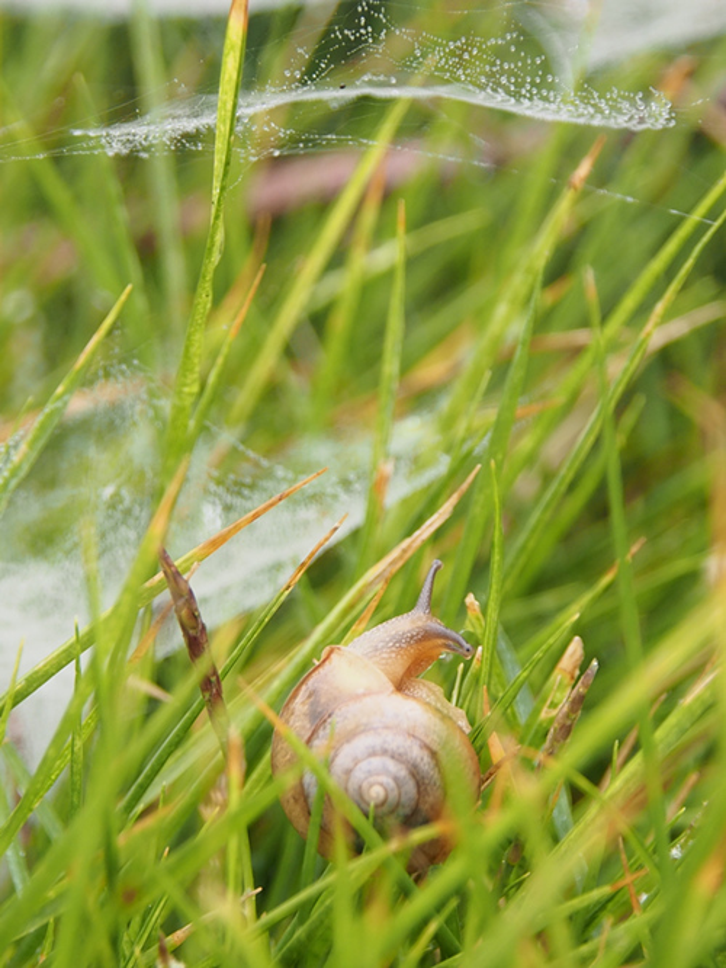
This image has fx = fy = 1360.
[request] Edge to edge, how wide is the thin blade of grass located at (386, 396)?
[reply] 0.2 centimeters.
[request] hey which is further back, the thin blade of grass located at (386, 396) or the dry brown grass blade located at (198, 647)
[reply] The thin blade of grass.
